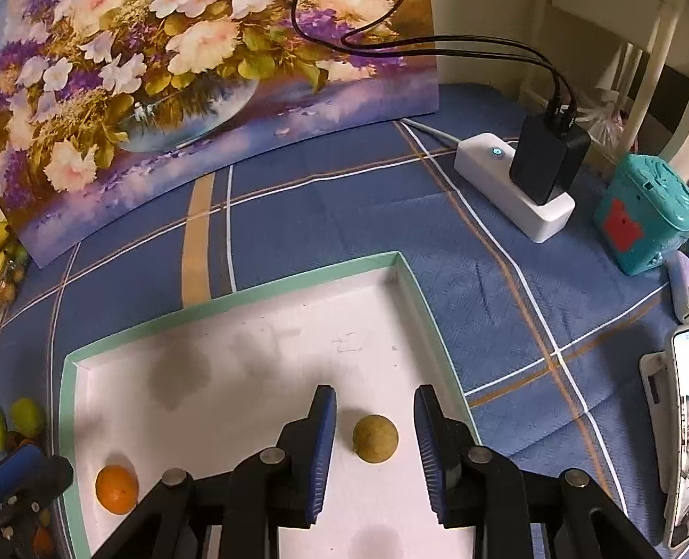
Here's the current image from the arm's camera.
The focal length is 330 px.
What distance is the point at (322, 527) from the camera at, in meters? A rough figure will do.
The estimated depth of the point at (322, 527) from the camera is 0.15 m.

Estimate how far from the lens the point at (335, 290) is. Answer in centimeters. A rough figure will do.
The point at (335, 290) appears at a camera distance of 22 cm.

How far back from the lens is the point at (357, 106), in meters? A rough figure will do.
Relative to the camera, the point at (357, 106) sits at a depth of 0.33 m.

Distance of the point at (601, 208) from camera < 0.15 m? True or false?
False

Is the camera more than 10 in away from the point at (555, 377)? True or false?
False

